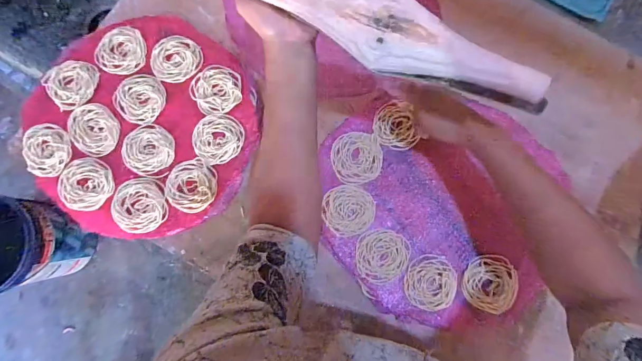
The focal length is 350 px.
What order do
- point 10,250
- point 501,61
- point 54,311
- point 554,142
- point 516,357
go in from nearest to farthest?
point 501,61 → point 516,357 → point 554,142 → point 10,250 → point 54,311

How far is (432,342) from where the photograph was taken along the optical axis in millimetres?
492

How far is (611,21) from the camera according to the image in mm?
681

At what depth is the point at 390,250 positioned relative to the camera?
0.51 meters

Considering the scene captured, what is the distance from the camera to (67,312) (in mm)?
1374

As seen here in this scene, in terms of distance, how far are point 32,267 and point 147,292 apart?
43.1 centimetres

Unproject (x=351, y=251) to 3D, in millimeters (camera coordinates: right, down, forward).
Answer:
(44, 103, 510)

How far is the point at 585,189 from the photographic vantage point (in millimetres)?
526

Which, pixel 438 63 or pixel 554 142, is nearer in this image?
pixel 438 63

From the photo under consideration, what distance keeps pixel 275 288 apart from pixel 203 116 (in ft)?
1.05

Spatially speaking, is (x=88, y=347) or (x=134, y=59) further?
(x=88, y=347)

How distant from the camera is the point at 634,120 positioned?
1.792 feet

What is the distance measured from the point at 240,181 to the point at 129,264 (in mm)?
1138

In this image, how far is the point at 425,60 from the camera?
1.053 ft

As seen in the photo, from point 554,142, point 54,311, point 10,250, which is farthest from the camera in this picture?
point 54,311

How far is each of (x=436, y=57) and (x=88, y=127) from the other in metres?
0.49

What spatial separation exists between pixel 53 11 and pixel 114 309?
3.549ft

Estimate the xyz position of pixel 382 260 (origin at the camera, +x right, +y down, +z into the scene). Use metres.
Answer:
(0.089, 0.115, 0.508)

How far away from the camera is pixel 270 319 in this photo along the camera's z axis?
280 millimetres

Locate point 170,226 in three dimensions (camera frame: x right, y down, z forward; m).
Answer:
(-0.218, 0.067, 0.509)

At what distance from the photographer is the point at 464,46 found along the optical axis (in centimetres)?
30.7

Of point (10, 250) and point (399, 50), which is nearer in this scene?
point (399, 50)

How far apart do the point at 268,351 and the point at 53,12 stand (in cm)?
120.7
